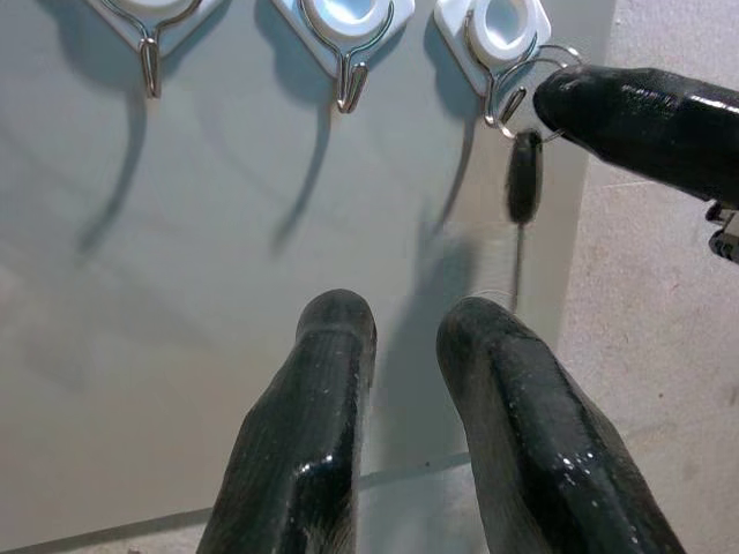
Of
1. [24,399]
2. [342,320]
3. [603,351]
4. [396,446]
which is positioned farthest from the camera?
[603,351]

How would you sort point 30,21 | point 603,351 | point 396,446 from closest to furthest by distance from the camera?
point 30,21 → point 396,446 → point 603,351

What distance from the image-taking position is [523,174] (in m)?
0.198

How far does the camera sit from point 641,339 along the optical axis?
0.883ft

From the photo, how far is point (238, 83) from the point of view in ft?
0.495

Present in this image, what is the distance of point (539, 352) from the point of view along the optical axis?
74 mm

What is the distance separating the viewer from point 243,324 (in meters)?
0.173

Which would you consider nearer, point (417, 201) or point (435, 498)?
point (417, 201)

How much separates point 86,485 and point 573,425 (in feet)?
0.578

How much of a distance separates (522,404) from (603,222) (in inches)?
7.68

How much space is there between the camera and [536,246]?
8.50 inches

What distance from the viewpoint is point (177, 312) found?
0.163 metres

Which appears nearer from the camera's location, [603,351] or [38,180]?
[38,180]

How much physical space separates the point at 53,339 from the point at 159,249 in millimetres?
44

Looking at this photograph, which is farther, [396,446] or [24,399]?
[396,446]

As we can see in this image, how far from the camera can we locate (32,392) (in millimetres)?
152

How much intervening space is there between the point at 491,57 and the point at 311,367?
0.500 feet

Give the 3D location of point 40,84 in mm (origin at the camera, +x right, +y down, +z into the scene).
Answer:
(-93, -54, 131)

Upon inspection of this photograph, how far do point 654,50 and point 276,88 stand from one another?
0.174m

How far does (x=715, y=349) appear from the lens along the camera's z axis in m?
0.300

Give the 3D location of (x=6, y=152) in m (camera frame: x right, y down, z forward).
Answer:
(-0.104, -0.035, 0.133)

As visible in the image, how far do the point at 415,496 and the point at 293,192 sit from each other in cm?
16.2

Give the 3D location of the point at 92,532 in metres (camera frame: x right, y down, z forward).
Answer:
(-0.104, 0.095, 0.174)
